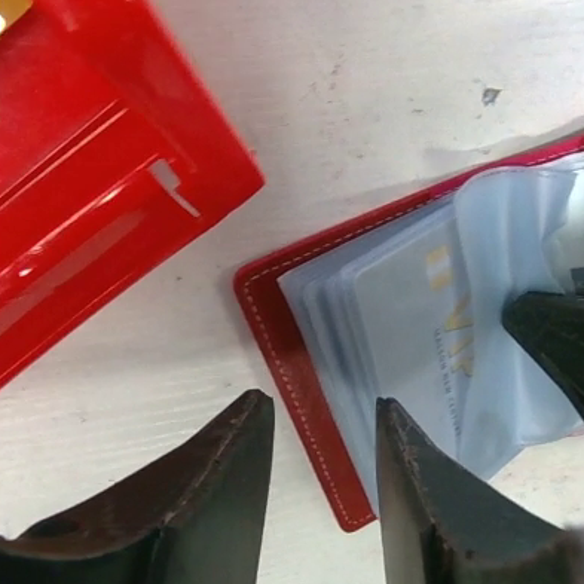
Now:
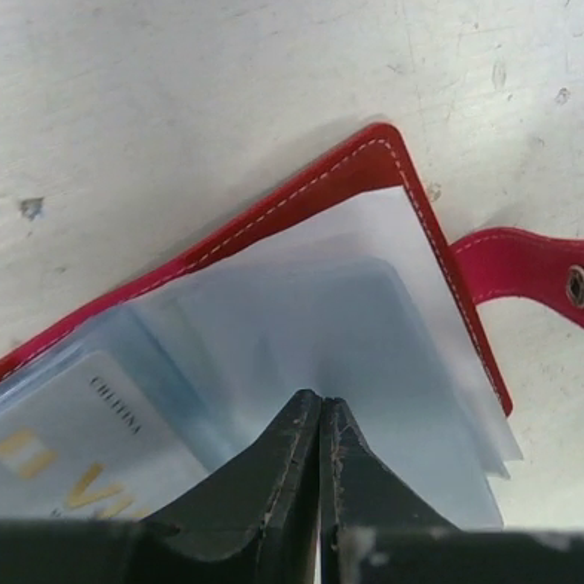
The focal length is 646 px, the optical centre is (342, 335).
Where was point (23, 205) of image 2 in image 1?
[485, 92]
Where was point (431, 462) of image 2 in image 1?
out of view
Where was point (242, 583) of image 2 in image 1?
on the gripper
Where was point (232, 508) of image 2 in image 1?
on the gripper
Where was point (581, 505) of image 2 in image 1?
out of view
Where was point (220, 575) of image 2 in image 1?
on the gripper
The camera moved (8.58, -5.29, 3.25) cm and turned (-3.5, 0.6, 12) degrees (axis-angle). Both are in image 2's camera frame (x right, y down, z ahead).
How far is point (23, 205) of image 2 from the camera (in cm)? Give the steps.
Match in image 1: (485, 92)
Lens distortion: small
Without the rotation = (485, 92) rotated by (3.5, -0.6, -12) degrees = (423, 22)
Disparity in x = 423 - 23 = 400 px
Pixels from centre = 423 - 342 = 81 px
Depth = (focal length · move right - pixels from centre · move ahead) / disparity = (646 · 8.58 - 81 · 3.25) / 400 = (5542.68 - 263.25) / 400 = 5279.43 / 400 = 13.2 cm
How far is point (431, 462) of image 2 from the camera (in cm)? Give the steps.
Match in image 1: out of view, so can't triangulate
Depth ≈ 17.0 cm
